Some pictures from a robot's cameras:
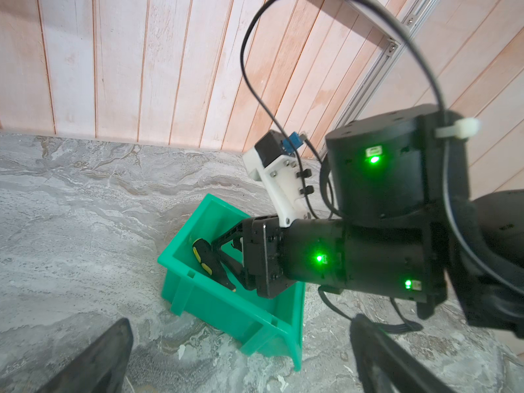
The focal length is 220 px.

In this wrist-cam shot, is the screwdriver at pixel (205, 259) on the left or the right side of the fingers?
left

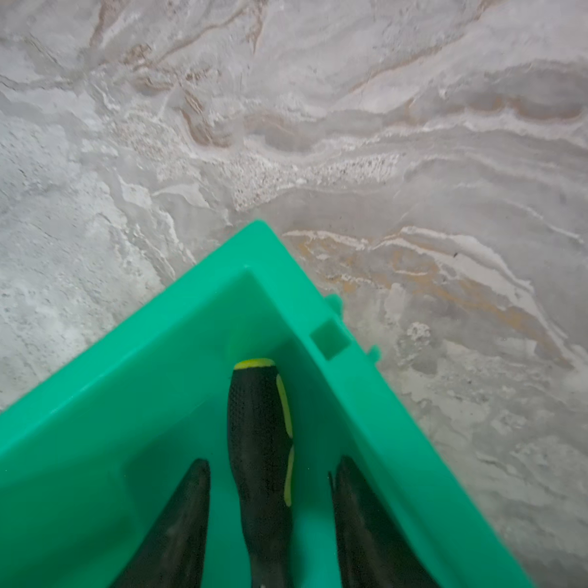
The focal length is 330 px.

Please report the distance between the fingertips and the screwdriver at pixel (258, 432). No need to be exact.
0.02 meters

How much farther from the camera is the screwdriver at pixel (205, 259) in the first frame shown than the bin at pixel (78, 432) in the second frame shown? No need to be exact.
0.19 meters

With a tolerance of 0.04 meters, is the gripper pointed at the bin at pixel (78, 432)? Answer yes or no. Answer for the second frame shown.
no

